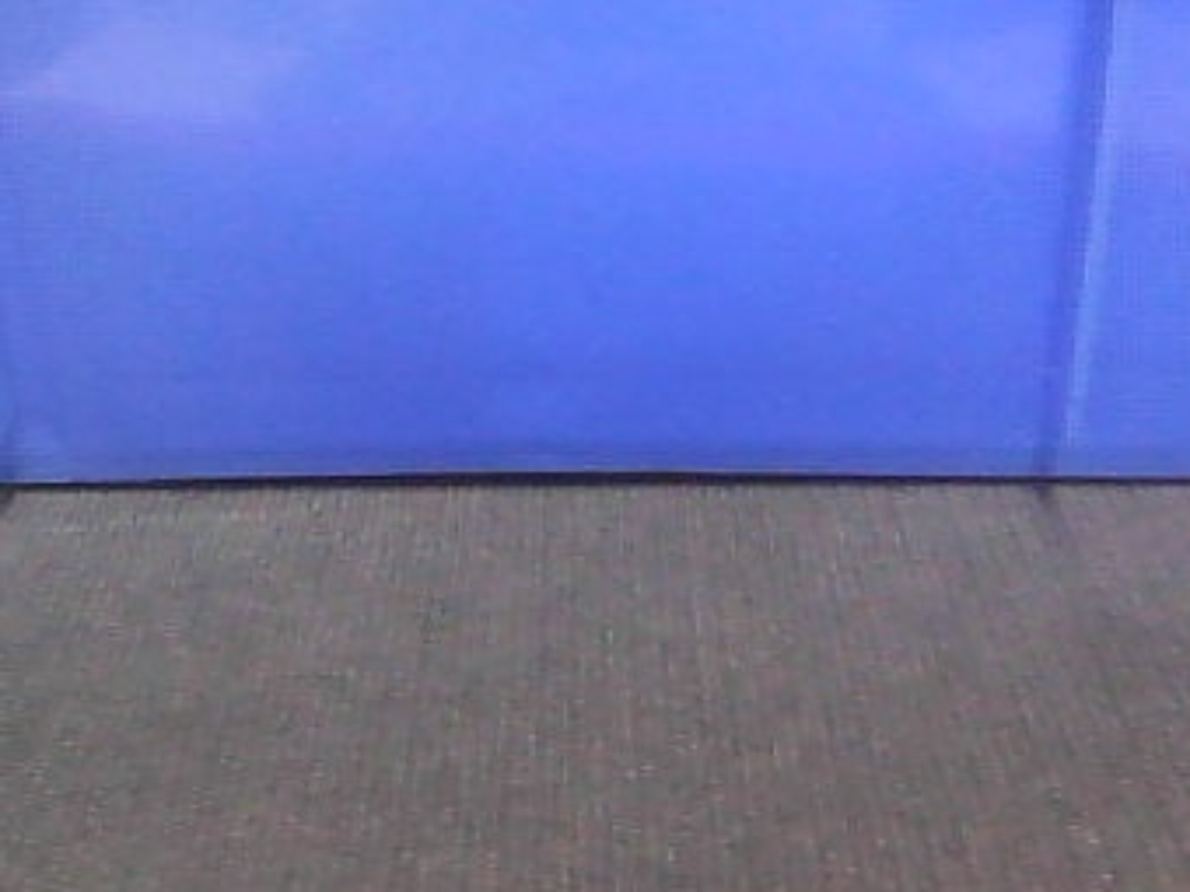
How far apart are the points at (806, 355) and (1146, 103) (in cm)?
7.2
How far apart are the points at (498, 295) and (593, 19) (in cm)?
5.5
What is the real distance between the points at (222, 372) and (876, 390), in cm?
11.8
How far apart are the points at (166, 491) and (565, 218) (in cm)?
9.6
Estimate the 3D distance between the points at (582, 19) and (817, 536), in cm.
10.3
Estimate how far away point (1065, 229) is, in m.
0.296
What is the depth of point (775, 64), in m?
0.281
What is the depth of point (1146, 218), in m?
0.296
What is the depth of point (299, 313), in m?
0.304
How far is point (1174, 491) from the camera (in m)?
0.318
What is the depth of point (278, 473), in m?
0.322
